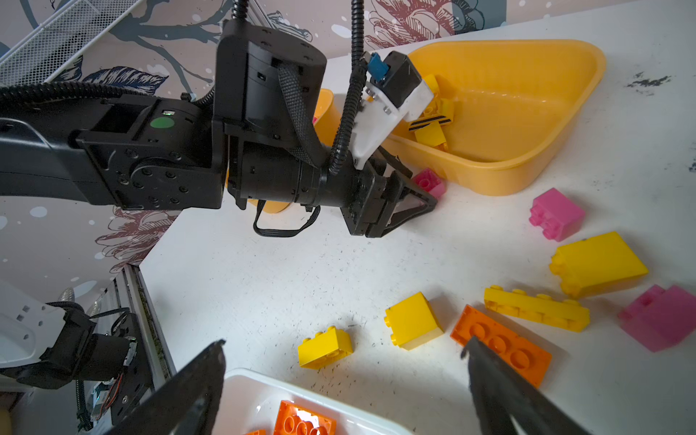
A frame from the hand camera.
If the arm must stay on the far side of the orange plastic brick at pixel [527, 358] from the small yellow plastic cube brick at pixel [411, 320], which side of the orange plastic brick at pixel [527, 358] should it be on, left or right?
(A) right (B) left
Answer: A
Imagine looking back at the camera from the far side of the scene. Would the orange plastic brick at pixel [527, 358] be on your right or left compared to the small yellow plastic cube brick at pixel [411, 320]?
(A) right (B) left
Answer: B
